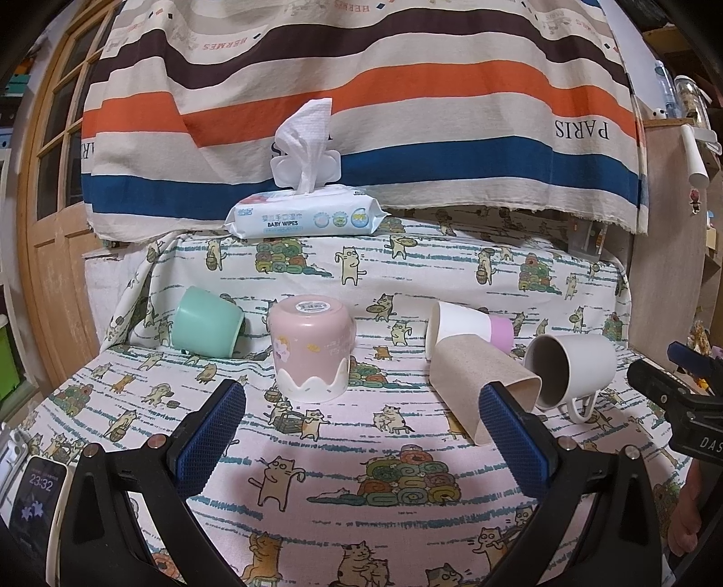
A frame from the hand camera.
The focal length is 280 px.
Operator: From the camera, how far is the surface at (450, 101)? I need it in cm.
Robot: Around 33.2 cm
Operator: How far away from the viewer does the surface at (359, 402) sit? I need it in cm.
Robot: Around 27.2 cm
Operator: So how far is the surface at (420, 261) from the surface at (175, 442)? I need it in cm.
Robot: Around 35.4 cm
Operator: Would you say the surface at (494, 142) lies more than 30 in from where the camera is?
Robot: No
